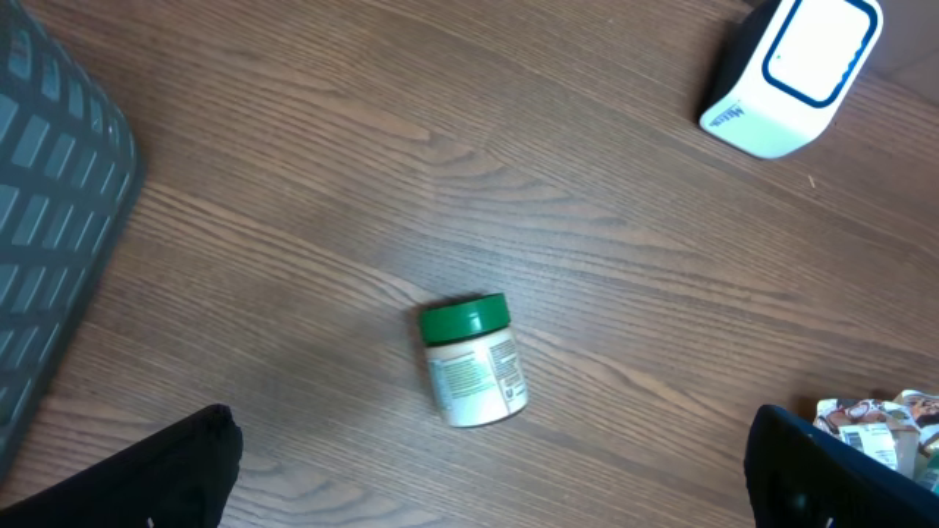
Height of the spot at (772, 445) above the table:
31cm
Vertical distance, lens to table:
39cm
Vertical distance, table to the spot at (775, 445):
31cm
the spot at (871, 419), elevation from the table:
2cm
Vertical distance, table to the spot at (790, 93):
6cm
